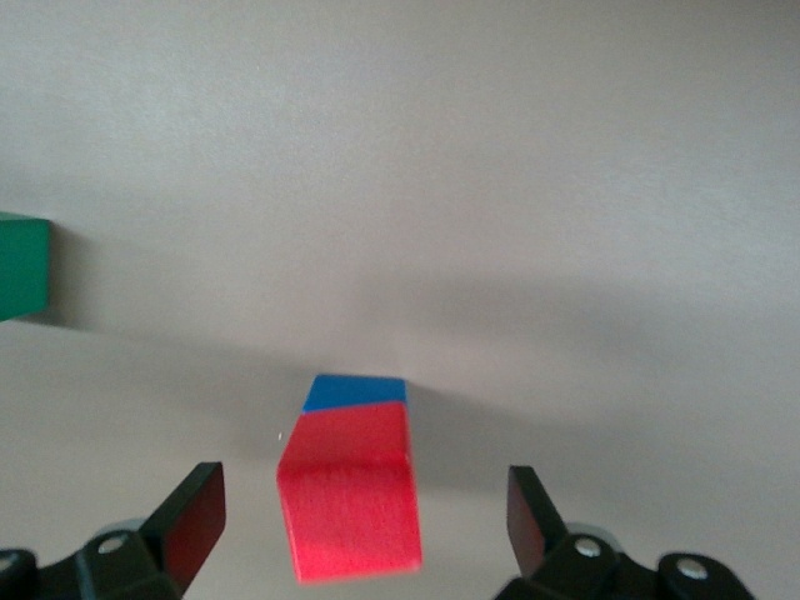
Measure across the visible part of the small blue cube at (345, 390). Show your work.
Actual size: about 5.1 cm
Opposite edges: (307, 394), (405, 384)
Size in the image = sqrt((405 - 307)^2 + (394 - 384)^2) = 99 px
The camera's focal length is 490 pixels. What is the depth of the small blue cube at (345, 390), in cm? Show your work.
Distance = focal length * actual size / size in the image = 490 * 5.1 / 99 = 25.2 cm
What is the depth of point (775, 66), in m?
0.236
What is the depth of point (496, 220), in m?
0.248
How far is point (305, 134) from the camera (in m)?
0.239
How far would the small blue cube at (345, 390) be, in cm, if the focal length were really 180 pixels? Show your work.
Distance = focal length * actual size / size in the image = 180 * 5.1 / 99 = 9.3 cm
